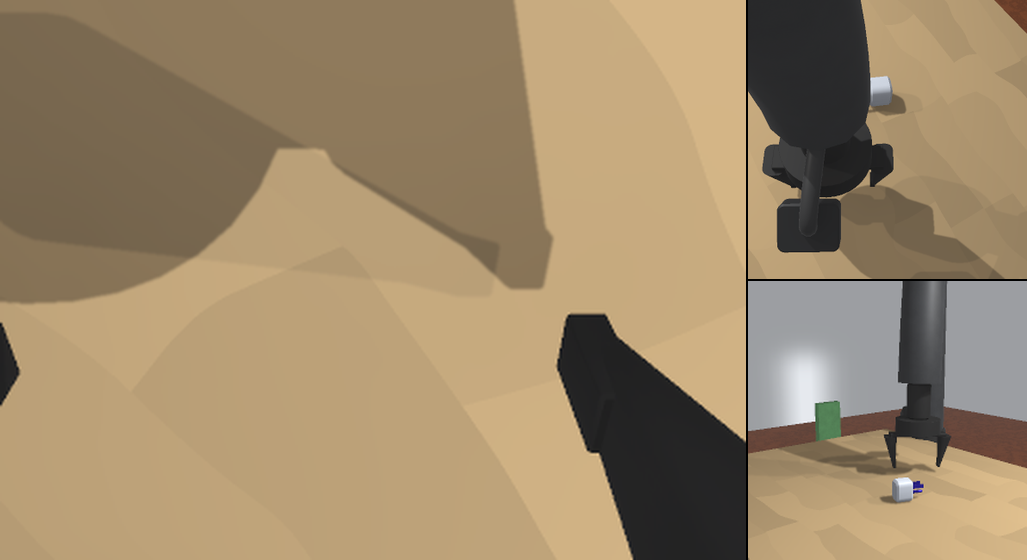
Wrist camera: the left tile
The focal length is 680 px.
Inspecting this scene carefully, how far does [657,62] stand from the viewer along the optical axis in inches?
3.30

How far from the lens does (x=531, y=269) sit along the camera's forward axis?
0.340 ft

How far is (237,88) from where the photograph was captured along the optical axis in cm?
8.6

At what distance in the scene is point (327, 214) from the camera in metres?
0.098

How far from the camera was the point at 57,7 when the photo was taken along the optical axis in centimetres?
8.0

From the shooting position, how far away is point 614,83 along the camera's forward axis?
85 mm

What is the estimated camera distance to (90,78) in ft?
0.280
